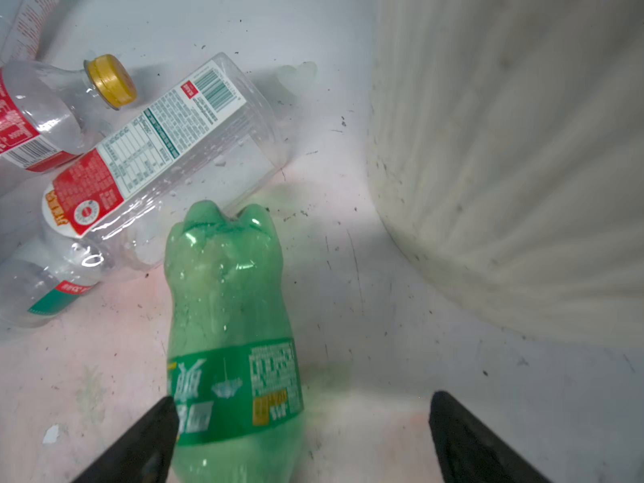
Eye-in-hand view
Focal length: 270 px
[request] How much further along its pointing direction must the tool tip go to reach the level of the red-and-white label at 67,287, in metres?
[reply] It's 0.072 metres.
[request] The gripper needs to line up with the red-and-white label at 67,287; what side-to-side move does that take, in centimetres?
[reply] Roughly 14.0 centimetres left for the red-and-white label at 67,287.
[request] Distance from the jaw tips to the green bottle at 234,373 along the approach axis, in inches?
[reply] Approx. 0.5 inches.
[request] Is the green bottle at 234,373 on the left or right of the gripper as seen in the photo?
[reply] Left, that's it.
